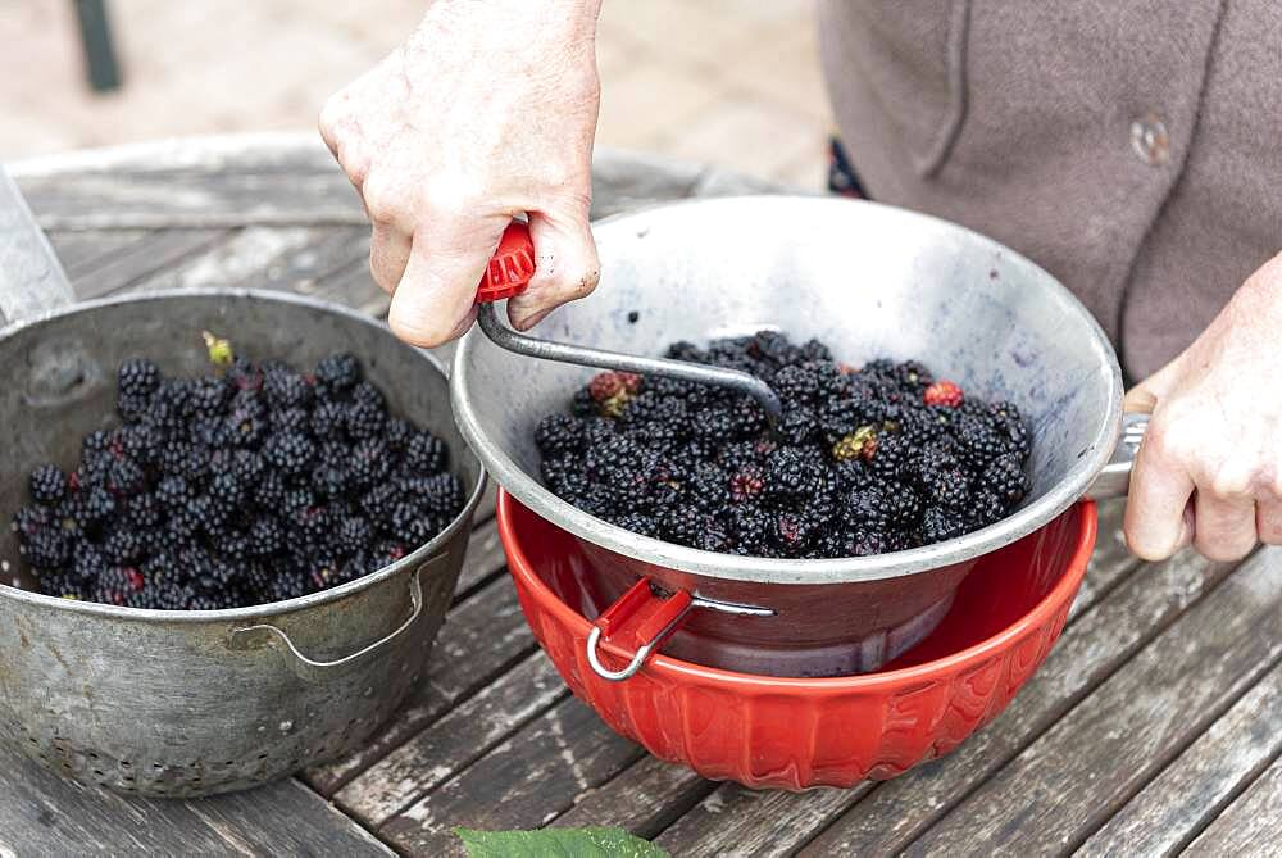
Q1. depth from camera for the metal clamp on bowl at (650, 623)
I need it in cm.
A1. Roughly 71.8 centimetres

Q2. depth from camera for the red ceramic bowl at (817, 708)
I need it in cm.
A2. Roughly 73.5 centimetres

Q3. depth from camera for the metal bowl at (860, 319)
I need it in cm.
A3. Roughly 89.0 centimetres

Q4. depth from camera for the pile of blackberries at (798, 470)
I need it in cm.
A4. Roughly 78.3 centimetres

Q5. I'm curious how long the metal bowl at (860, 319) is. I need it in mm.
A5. Roughly 268 millimetres

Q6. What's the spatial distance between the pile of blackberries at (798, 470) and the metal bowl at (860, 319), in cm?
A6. Roughly 12.8 centimetres

